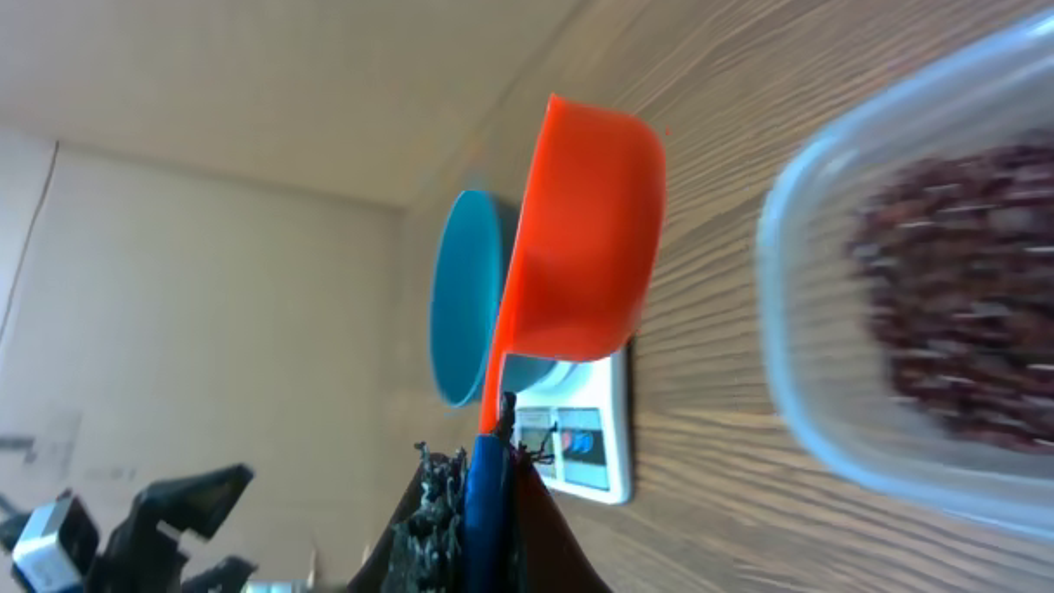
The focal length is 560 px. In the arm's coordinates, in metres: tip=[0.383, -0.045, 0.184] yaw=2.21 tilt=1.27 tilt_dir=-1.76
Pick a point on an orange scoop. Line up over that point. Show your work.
Orange scoop: at (593, 202)
Spot straight below the gripper: (947, 488)
Offset right in the image ≈ 0.005 m, ignoring height (the point only appears left of the landing spot because of the viewpoint)
Offset up in the image ≈ 0.056 m
Image right, in the arm's axes = (cos(yaw), sin(yaw)) = (cos(2.21), sin(2.21)) = (-0.597, 0.803)
Image up, in the arm's axes = (-sin(yaw), cos(yaw)) = (-0.803, -0.597)
Move = offset right · image right + offset up · image up = 0.005 · (-0.597, 0.803) + 0.056 · (-0.803, -0.597) = (-0.048, -0.029) m
Goal = tip + move = (0.383, -0.045) + (-0.048, -0.029) = (0.335, -0.074) m
Length of the move = √((-0.048)² + (-0.029)²) = 0.056 m
Lined up already (within 0.02 m)? 0.056 ≥ 0.02, so no
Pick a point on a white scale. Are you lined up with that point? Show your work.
White scale: at (574, 401)
Spot straight below the gripper: (947, 488)
Offset right in the image ≈ -0.262 m
Offset up in the image ≈ 0.060 m
Image right, in the arm's axes = (cos(yaw), sin(yaw)) = (cos(2.21), sin(2.21)) = (-0.597, 0.803)
Image up, in the arm's axes = (-sin(yaw), cos(yaw)) = (-0.803, -0.597)
Move = offset right · image right + offset up · image up = -0.262 · (-0.597, 0.803) + 0.060 · (-0.803, -0.597) = (0.108, -0.246) m
Goal = tip + move = (0.383, -0.045) + (0.108, -0.246) = (0.491, -0.291) m
Length of the move = √(0.108² + (-0.246)²) = 0.269 m
Lined up (within 0.02 m)? 0.269 ≥ 0.02, so no
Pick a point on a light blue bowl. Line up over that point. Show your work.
Light blue bowl: at (477, 262)
Spot straight below the gripper: (947, 488)
Offset right in the image ≈ -0.340 m
Offset up in the image ≈ 0.189 m
Image right, in the arm's axes = (cos(yaw), sin(yaw)) = (cos(2.21), sin(2.21)) = (-0.597, 0.803)
Image up, in the arm's axes = (-sin(yaw), cos(yaw)) = (-0.803, -0.597)
Move = offset right · image right + offset up · image up = -0.340 · (-0.597, 0.803) + 0.189 · (-0.803, -0.597) = (0.051, -0.386) m
Goal = tip + move = (0.383, -0.045) + (0.051, -0.386) = (0.434, -0.431) m
Length of the move = √(0.051² + (-0.386)²) = 0.389 m
Lined up already (within 0.02 m)? 0.389 ≥ 0.02, so no
